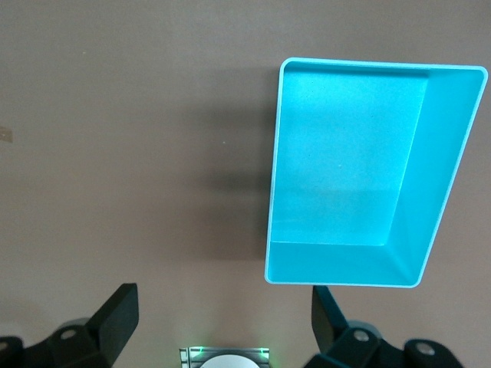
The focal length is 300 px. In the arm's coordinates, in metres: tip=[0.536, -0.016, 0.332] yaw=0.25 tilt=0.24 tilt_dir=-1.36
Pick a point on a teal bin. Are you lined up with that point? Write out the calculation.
Teal bin: at (372, 134)
Where the gripper would land: (240, 149)
Error right in the picture: about 0.208 m
Error up in the picture: about 0.023 m
Picture right, in the arm's axes = (cos(yaw), sin(yaw)) = (cos(0.25), sin(0.25)) = (0.969, 0.247)
Picture up, in the arm's axes = (-sin(yaw), cos(yaw)) = (-0.247, 0.969)
Move = error right * picture right + error up * picture up = 0.208 * (0.969, 0.247) + 0.023 * (-0.247, 0.969) = (0.196, 0.074) m
Target = tip + move = (0.536, -0.016) + (0.196, 0.074) = (0.732, 0.058) m
Length of the move = sqrt(0.196^2 + 0.074^2) = 0.210 m
Lined up (within 0.02 m)? 0.210 >= 0.02, so no
